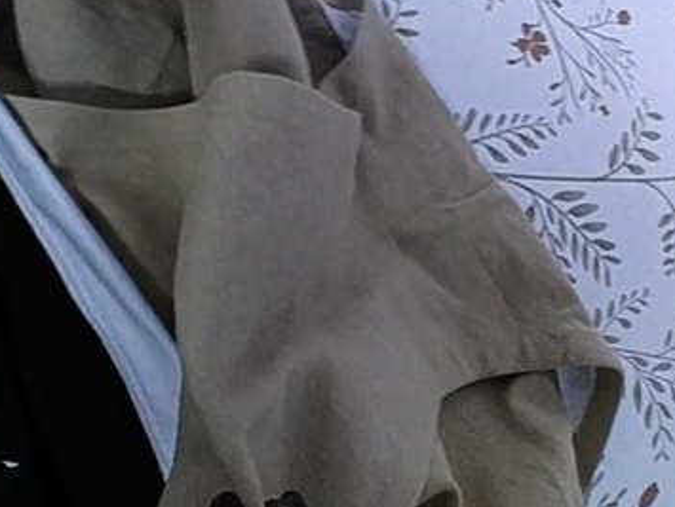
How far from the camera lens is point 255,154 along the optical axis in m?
0.101

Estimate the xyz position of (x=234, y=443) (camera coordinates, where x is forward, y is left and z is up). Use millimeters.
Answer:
(91, 14, -28)

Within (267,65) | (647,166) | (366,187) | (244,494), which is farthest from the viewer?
(647,166)

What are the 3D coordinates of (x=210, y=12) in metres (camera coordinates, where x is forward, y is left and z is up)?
(0.119, 0.025, 0.047)

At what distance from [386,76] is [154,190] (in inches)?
2.86

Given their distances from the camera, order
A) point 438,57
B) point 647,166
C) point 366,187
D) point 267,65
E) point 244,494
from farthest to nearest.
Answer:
1. point 647,166
2. point 438,57
3. point 366,187
4. point 267,65
5. point 244,494

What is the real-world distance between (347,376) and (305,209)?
2.9 centimetres

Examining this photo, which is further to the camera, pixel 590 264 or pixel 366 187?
pixel 590 264

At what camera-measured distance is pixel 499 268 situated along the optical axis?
16.1cm

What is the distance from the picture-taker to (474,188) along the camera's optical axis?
16.5cm

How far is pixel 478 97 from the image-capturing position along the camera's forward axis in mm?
182

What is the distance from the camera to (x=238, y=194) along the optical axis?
0.098 metres

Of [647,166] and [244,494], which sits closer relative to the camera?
[244,494]

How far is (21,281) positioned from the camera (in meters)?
0.121

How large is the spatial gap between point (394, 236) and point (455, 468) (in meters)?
0.055

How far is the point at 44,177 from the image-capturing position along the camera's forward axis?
0.114 metres

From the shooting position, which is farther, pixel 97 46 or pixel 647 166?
pixel 647 166

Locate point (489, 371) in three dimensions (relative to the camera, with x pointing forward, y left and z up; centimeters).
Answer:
(15.2, -3.7, -2.8)

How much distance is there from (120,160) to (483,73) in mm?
115

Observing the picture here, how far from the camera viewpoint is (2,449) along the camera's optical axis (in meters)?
0.111

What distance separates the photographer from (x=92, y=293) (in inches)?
4.64

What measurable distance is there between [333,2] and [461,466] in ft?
0.398
